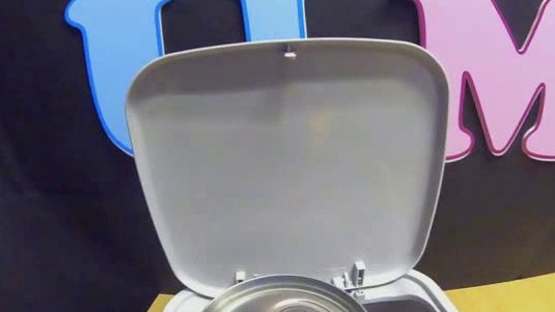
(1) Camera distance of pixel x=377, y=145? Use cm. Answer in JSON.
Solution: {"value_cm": 19.6}
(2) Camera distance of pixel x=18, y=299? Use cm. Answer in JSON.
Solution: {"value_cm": 46.1}
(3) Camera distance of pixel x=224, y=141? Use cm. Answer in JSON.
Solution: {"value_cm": 18.9}
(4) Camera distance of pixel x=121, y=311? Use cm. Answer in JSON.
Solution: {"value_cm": 56.7}
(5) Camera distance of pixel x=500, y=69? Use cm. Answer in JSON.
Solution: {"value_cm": 36.3}
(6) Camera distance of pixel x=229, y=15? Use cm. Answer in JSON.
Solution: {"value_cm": 36.2}
